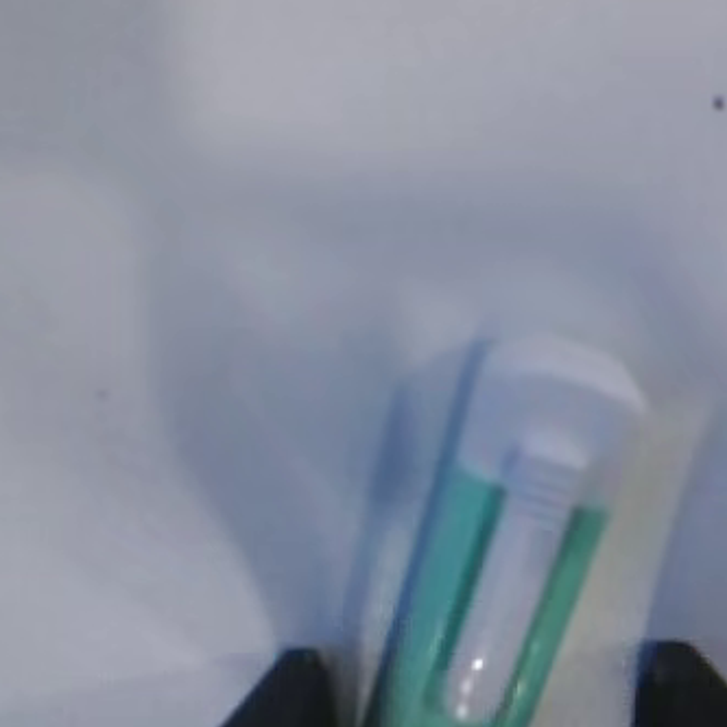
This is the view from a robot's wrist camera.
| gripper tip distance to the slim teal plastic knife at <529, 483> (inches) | 1.4 |
